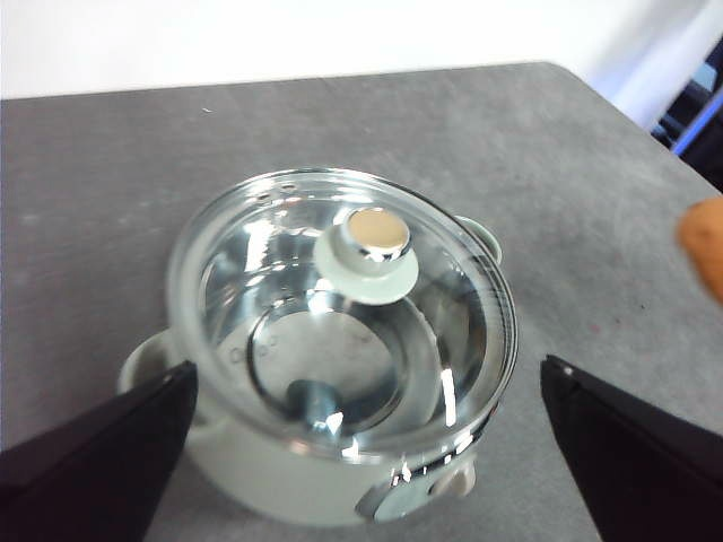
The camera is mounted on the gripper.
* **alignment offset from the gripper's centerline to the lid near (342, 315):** left by 26 mm, down by 140 mm
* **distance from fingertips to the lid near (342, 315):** 360 mm
